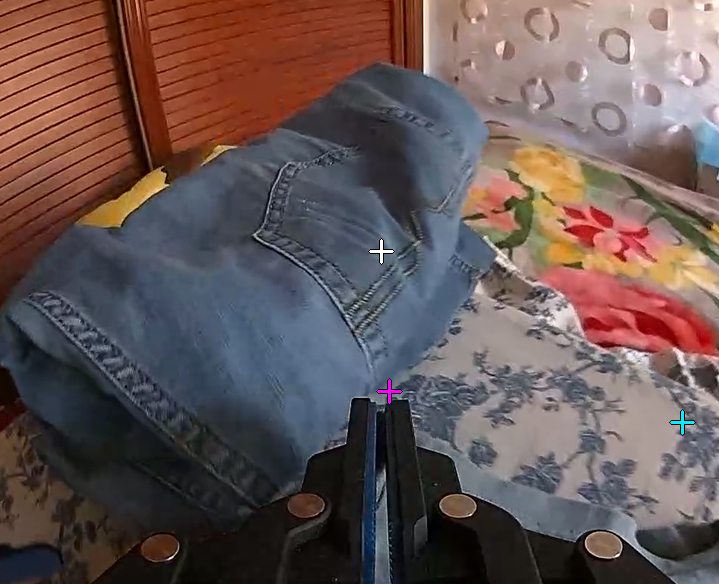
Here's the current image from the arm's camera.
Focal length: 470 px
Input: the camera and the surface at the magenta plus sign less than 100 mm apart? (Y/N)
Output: N
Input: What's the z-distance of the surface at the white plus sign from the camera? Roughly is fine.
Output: About 198 mm from the camera.
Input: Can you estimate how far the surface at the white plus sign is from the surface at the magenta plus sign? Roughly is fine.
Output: About 102 mm, straight-line.
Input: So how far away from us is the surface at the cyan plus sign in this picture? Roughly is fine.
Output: I'd estimate 225 mm.
